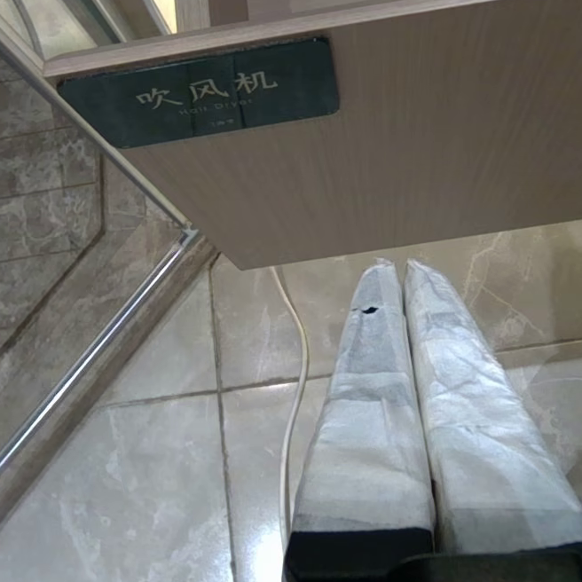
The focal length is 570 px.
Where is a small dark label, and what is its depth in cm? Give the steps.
Pixel: (247, 89)
Edge pixels: (84, 116), (334, 74)
Span in pixels = √((334 - 84)² + (116 - 74)²) = 254 px
Actual span ≈ 9.9 cm
Distance from the camera = focal length × actual span / span in pixels = 570 × 9.9 / 254 = 22.2 cm
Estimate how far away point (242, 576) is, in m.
0.560
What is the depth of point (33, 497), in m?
0.585
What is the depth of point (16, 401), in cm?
57.4
